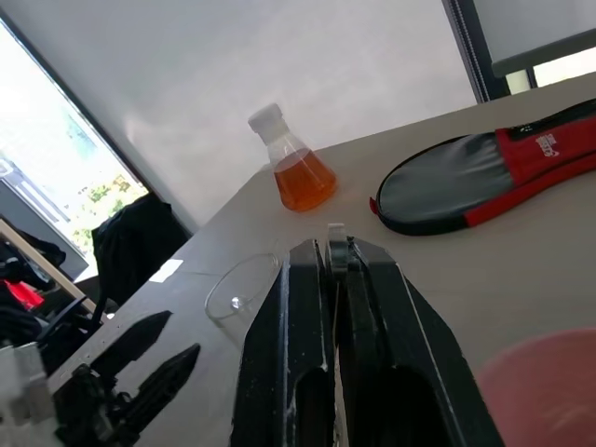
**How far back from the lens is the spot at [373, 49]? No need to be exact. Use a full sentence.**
Looking through the camera, the spot at [373, 49] is about 33 inches away.

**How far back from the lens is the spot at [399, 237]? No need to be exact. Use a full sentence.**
The picture puts the spot at [399, 237] at a depth of 17 inches.

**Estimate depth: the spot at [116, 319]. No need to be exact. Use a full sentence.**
As far as I can tell, the spot at [116, 319] is 28 inches from the camera.

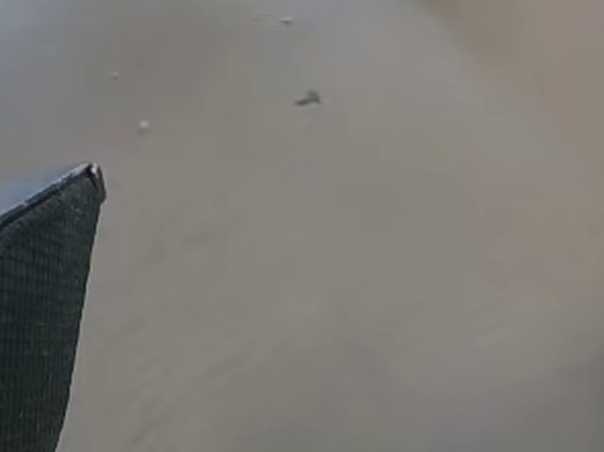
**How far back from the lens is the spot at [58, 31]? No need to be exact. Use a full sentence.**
Looking through the camera, the spot at [58, 31] is about 12 inches away.

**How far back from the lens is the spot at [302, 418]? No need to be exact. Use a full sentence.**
The picture puts the spot at [302, 418] at a depth of 7 inches.

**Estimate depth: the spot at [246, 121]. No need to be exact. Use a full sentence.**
As far as I can tell, the spot at [246, 121] is 10 inches from the camera.

